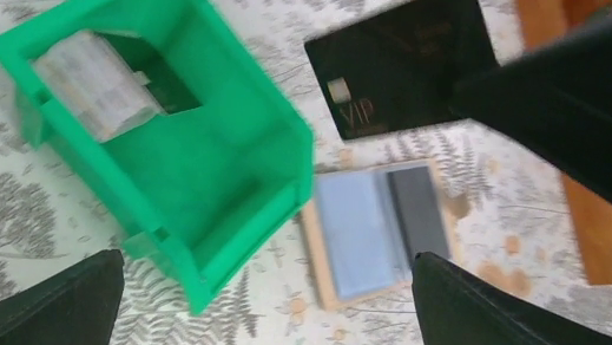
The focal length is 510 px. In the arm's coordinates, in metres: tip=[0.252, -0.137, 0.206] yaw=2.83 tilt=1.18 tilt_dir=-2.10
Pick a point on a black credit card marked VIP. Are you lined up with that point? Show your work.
Black credit card marked VIP: at (399, 54)
Going straight down, the gripper lands at: (126, 295)
Offset right in the image ≈ 0.060 m
Offset up in the image ≈ 0.087 m
Image right, in the arm's axes = (cos(yaw), sin(yaw)) = (cos(2.83), sin(2.83)) = (-0.952, 0.307)
Image up, in the arm's axes = (-sin(yaw), cos(yaw)) = (-0.307, -0.952)
Move = offset right · image right + offset up · image up = 0.060 · (-0.952, 0.307) + 0.087 · (-0.307, -0.952) = (-0.084, -0.064) m
New position = tip + move = (0.252, -0.137) + (-0.084, -0.064) = (0.168, -0.201) m
Length of the move = √((-0.084)² + (-0.064)²) = 0.106 m
Lined up (within 0.02 m)? 0.106 ≥ 0.02, so no
